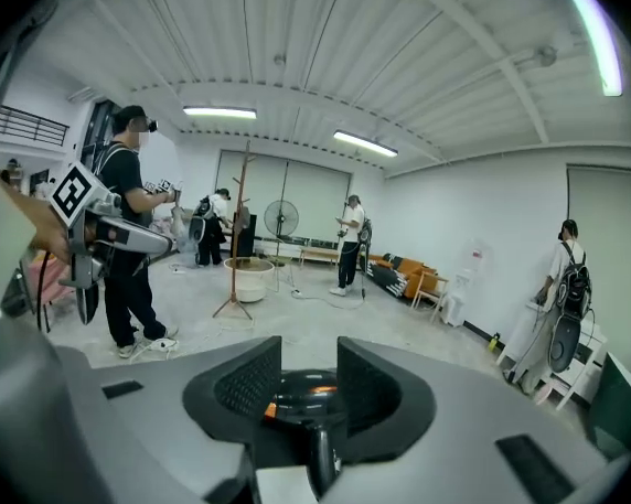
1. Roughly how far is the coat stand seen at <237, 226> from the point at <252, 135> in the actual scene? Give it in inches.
128.4 in.
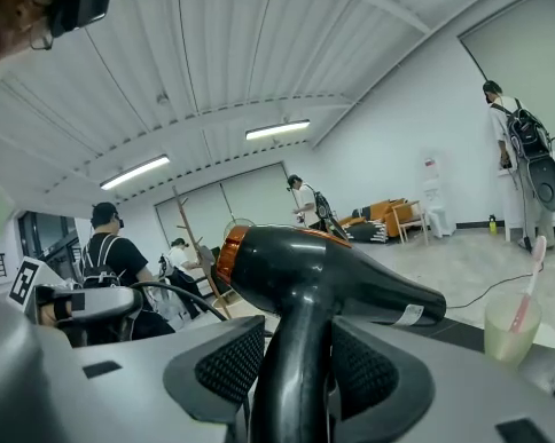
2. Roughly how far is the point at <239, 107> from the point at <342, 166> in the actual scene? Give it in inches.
105.4 in.
